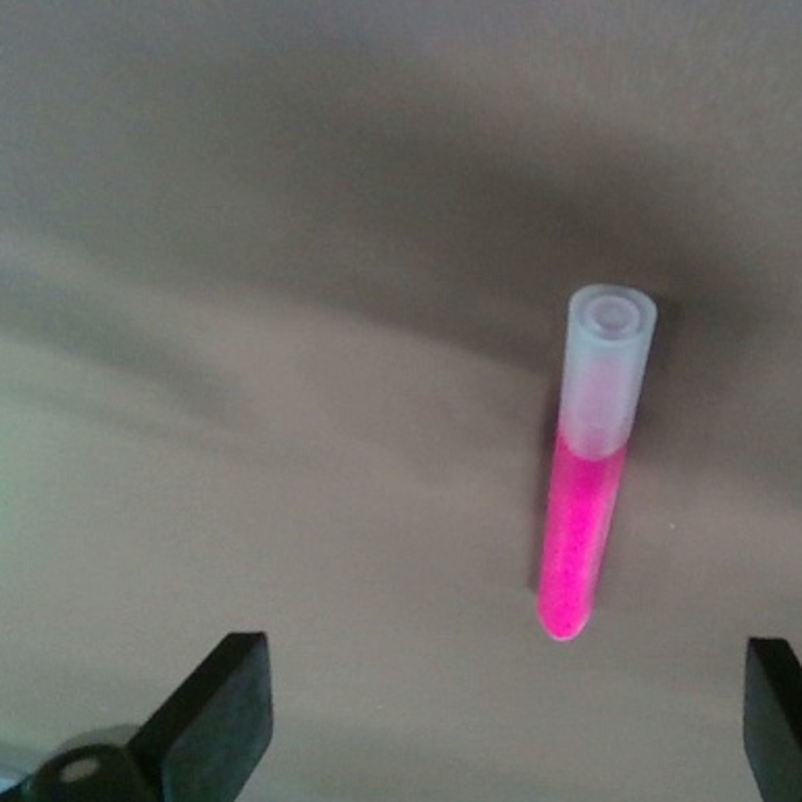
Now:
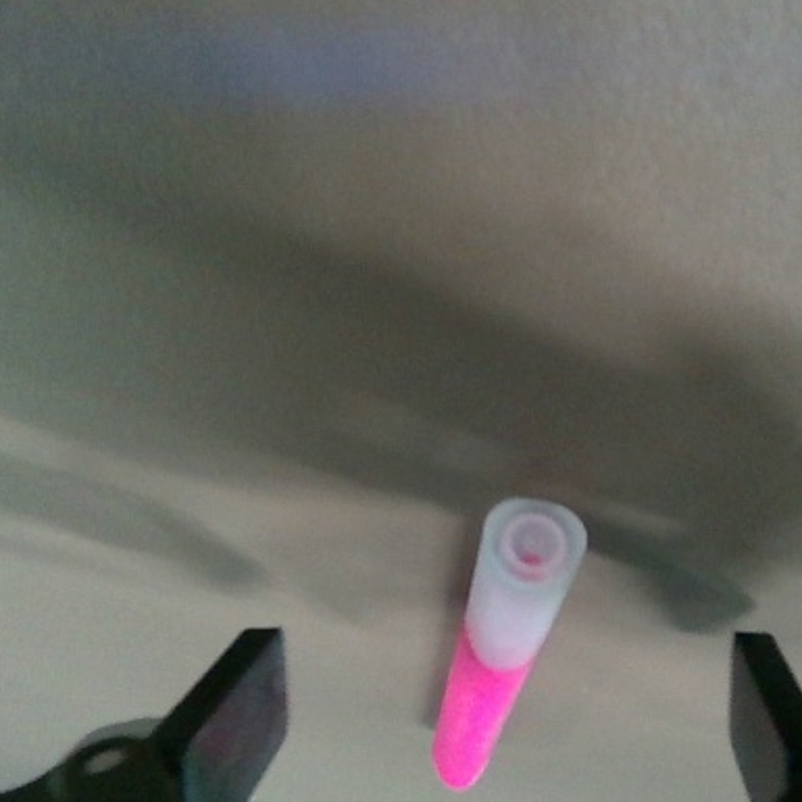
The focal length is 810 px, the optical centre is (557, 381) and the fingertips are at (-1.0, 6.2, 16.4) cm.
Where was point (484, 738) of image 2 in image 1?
[585, 562]
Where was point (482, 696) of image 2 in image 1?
[579, 499]
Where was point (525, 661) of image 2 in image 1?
[617, 446]
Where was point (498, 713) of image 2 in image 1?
[597, 524]
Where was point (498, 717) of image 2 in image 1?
[597, 531]
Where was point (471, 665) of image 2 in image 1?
[567, 464]
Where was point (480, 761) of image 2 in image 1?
[584, 600]
